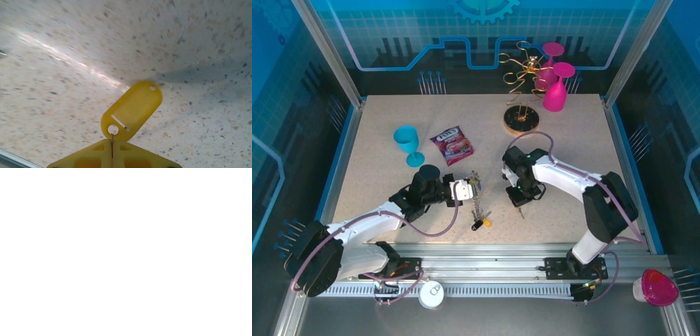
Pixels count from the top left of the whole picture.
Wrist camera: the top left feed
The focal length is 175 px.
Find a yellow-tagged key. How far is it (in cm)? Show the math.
Pixel: (131, 109)
Opposite edges: (118, 98), (144, 122)
Size in pixels = sqrt((144 - 118)^2 + (122 - 98)^2) = 35 px
Physical size ≈ 2.3 cm
Depth = focal length * physical size / size in pixels = 175 * 2.3 / 35 = 11.5 cm
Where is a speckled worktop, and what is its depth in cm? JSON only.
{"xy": [167, 28], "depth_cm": 10.3}
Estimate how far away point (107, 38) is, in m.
0.111
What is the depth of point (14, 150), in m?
0.176
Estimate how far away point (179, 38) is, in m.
0.105
